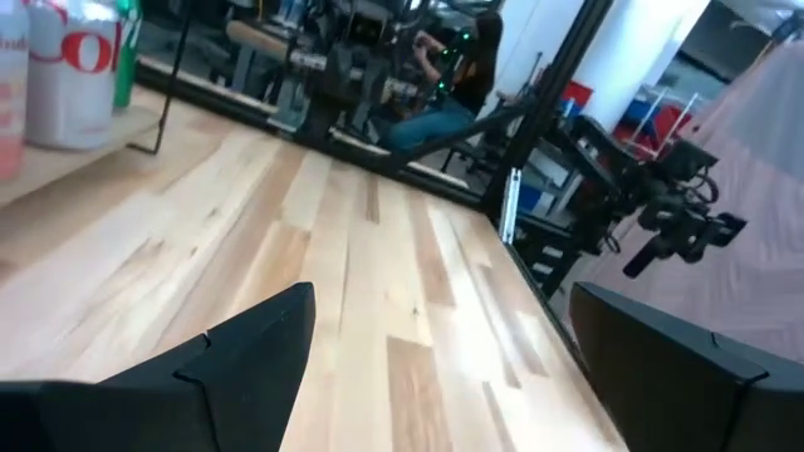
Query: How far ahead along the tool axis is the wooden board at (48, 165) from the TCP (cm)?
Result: About 20.9cm along the axis.
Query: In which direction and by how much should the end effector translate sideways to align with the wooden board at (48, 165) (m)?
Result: 0.285m to the left, approximately.
